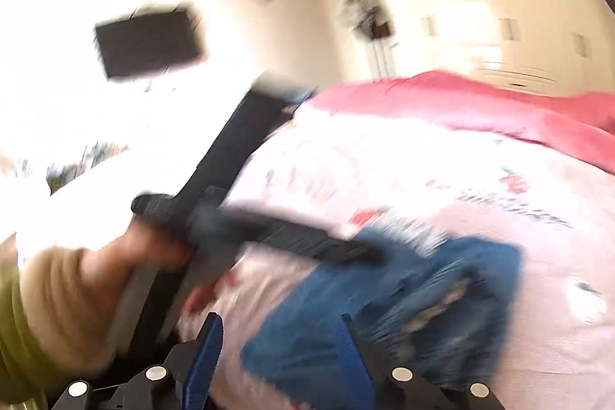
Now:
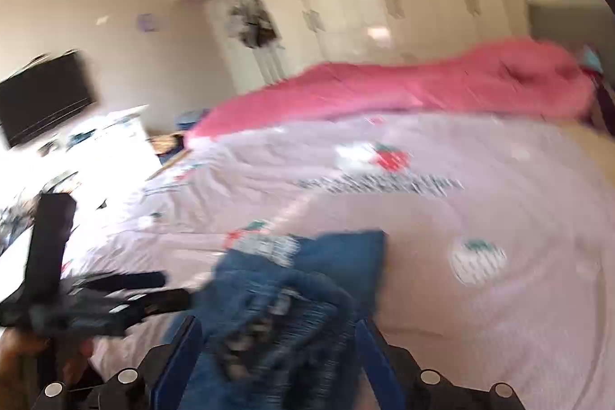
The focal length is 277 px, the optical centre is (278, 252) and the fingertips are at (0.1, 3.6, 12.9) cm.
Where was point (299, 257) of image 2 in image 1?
[445, 250]
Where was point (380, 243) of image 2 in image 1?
[516, 257]
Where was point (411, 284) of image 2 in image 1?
[534, 305]
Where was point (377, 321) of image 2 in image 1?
[507, 332]
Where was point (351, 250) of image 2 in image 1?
[497, 256]
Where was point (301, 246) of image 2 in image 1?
[445, 240]
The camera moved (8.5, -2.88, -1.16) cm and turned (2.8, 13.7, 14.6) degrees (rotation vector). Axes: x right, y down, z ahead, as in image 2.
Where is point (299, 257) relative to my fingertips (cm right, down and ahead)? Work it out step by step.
Same point in image 1: (445, 250)
Lens distortion: too large to triangulate
Depth: about 30.1 cm
Right of the camera = (x - centre x) * depth / focal length = (299 - 278) * 30.1 / 277 = 2.3 cm
Down from the camera = (y - centre y) * depth / focal length = (257 - 252) * 30.1 / 277 = 0.5 cm
From the fingertips = (right, down, depth) - fingertips = (2.3, 0.5, 30.1) - (0.1, 3.6, 12.9) = (2.2, -3.1, 17.2) cm
If I closed now, would that point be between the fingertips? no
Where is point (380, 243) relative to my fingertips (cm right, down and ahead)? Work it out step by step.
Same point in image 1: (516, 257)
Lens distortion: too large to triangulate
Depth: about 29.4 cm
Right of the camera: about 11.3 cm
Down from the camera: about -1.0 cm
From the fingertips = (right, down, depth) - fingertips = (11.3, -1.0, 29.4) - (0.1, 3.6, 12.9) = (11.2, -4.6, 16.5) cm
If I closed now, would that point be between the fingertips? no
